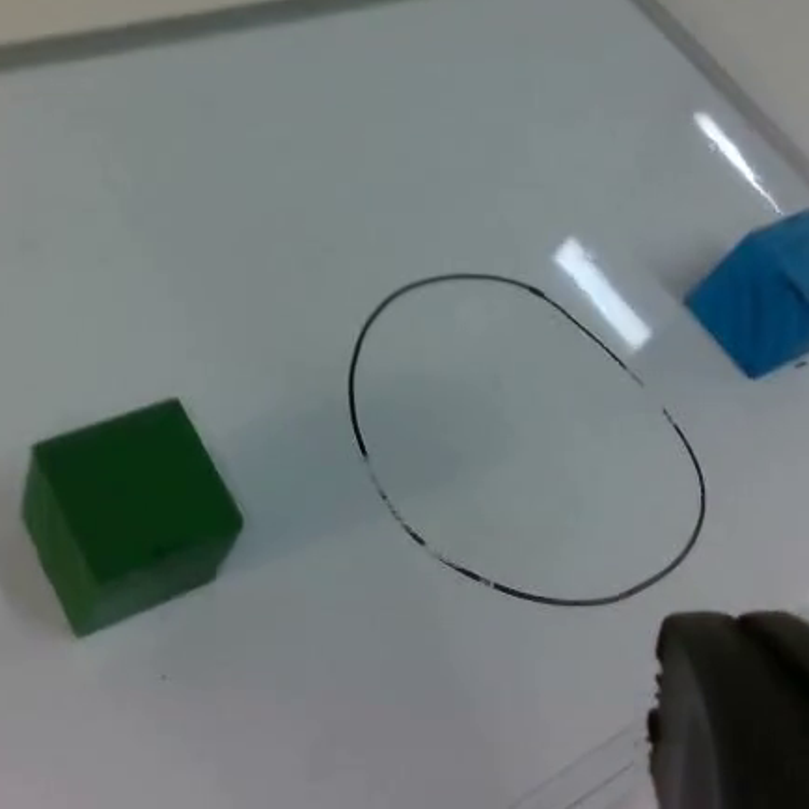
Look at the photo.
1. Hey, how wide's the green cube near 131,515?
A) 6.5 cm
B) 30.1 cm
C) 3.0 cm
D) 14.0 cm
A) 6.5 cm
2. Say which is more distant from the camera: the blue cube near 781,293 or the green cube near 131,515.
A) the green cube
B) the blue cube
B) the blue cube
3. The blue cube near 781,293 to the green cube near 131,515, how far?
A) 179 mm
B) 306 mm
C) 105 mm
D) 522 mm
B) 306 mm
